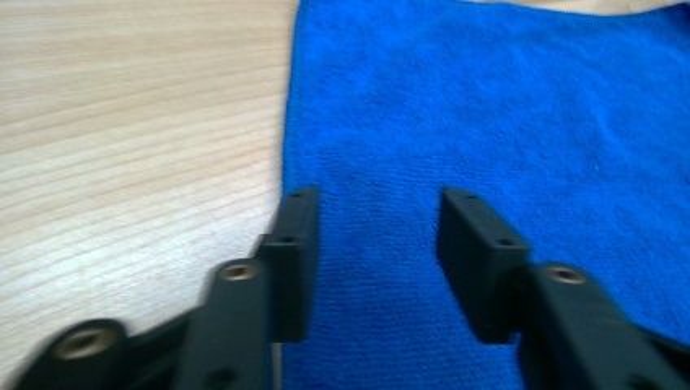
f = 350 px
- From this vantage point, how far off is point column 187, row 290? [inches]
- approx. 4.7 inches
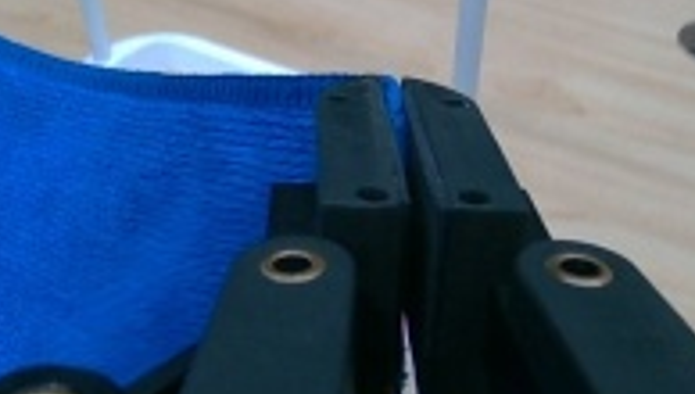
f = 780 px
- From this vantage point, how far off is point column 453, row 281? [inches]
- approx. 3.2 inches
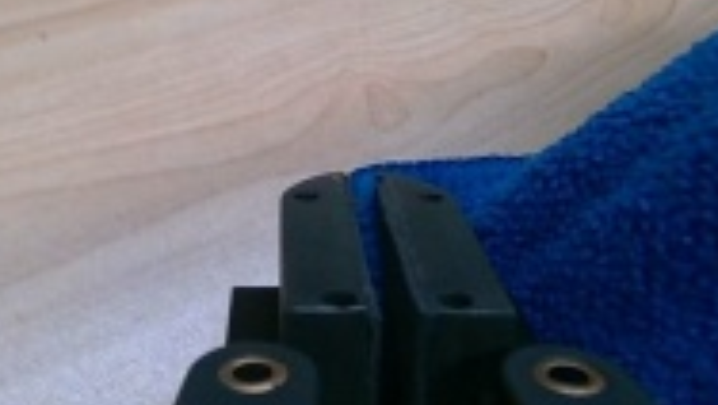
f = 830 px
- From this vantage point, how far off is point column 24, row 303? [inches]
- approx. 5.8 inches
